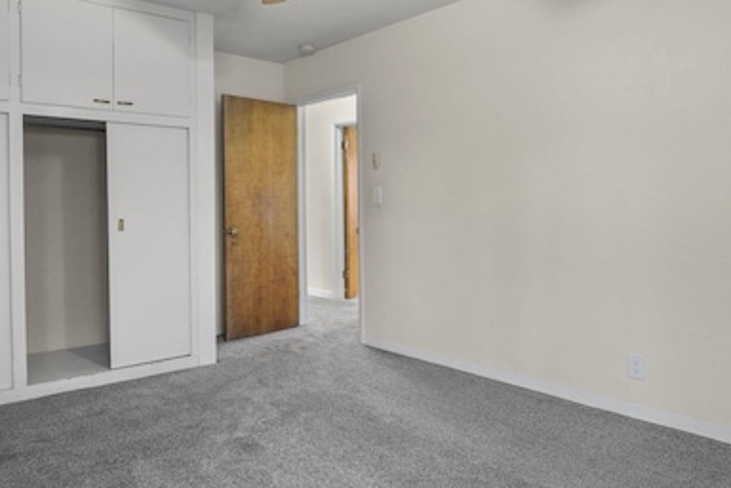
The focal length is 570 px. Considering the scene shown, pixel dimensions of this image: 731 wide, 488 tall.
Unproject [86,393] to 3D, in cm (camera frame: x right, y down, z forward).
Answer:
(-169, 90, 329)

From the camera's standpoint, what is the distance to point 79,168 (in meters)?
3.93

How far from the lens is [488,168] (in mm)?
3759

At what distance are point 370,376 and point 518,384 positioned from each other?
913 mm

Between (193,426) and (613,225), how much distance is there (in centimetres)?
246

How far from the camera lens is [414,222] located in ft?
13.8

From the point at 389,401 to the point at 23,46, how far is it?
2956 mm

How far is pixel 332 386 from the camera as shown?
358 centimetres

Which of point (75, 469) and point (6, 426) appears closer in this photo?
point (75, 469)

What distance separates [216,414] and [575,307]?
2.10 m

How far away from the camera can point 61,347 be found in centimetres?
398

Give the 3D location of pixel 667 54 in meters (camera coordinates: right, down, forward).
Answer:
(1.48, -0.95, 3.00)

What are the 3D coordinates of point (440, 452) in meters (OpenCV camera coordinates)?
(0.32, 0.93, 2.66)

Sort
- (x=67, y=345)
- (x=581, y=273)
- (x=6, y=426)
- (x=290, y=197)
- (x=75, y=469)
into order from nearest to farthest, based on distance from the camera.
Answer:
(x=75, y=469) < (x=6, y=426) < (x=581, y=273) < (x=67, y=345) < (x=290, y=197)

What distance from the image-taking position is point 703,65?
9.51ft

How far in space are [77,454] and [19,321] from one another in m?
1.07

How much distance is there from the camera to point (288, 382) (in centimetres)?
363

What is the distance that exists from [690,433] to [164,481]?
247cm

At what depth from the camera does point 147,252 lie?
12.0ft

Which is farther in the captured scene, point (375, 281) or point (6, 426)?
point (375, 281)

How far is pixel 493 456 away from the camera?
2.65 meters

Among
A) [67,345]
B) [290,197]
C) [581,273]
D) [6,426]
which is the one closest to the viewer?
[6,426]

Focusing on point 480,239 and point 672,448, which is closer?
point 672,448
